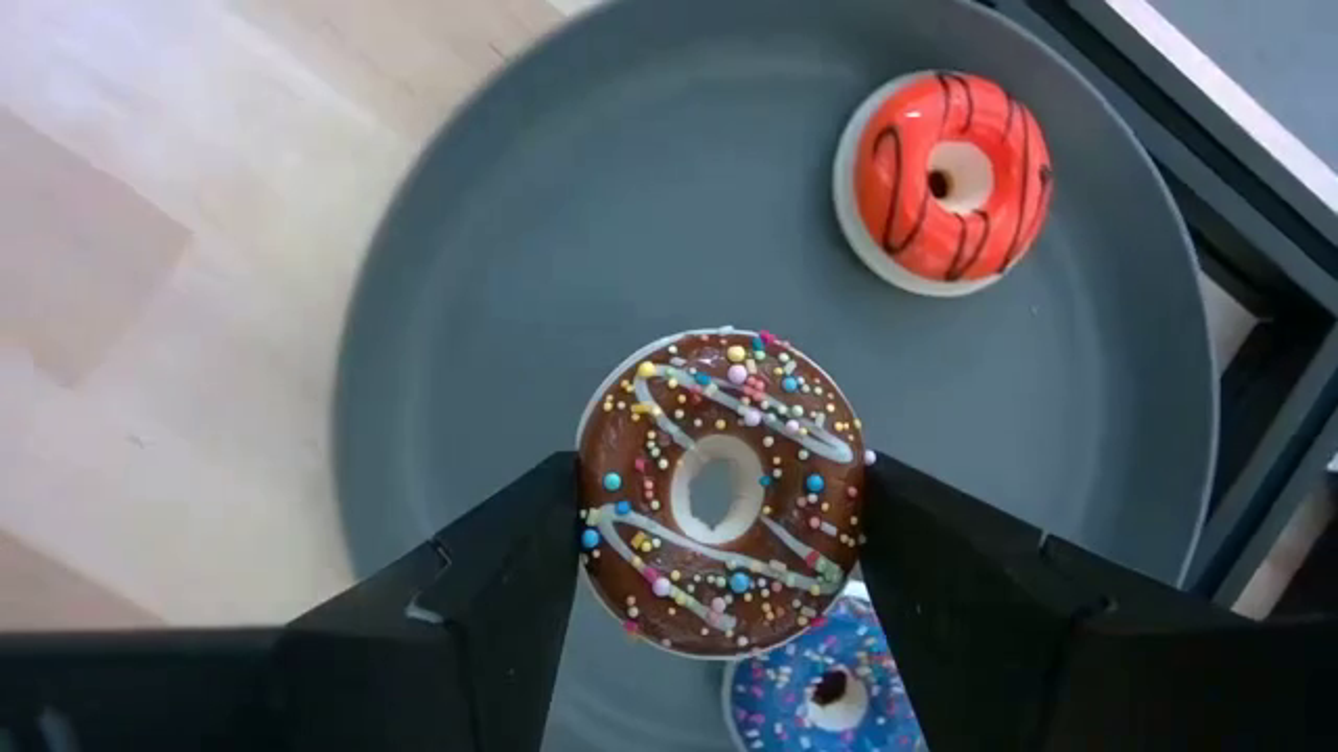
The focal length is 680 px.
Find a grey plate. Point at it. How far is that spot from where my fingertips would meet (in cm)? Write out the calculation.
Where the fingertips would meet: at (729, 488), depth ≈ 10.9 cm
Grey plate: at (611, 220), depth ≈ 15.4 cm
Forward = object depth - fingertip depth = 15.4 - 10.9 = 4.5 cm
Right of the fingertips ≈ -2.2 cm
Down from the fingertips ≈ -5.3 cm
Distance = √(forward² + right² + down²) = √(4.5² + (-2.2)² + (-5.3)²) = 7.3 cm
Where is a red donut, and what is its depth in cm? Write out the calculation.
Pixel: (946, 178)
Edge pixels: (943, 72), (943, 293)
Apparent span = 293 - 72 = 221 px
True span ≈ 4.8 cm
Distance = focal length · true span / apparent span = 680 · 4.8 / 221 = 14.8 cm
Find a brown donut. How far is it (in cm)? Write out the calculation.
Pixel: (713, 397)
Edge pixels: (720, 331), (730, 656)
Apparent span = √((730 - 720)² + (656 - 331)²) = 325 px
True span ≈ 4.7 cm
Distance = focal length · true span / apparent span = 680 · 4.7 / 325 = 9.8 cm
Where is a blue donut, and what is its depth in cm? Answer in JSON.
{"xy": [816, 692], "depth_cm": 16.0}
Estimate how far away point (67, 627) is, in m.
0.147
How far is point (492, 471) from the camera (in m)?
0.154
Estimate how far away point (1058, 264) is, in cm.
16.7
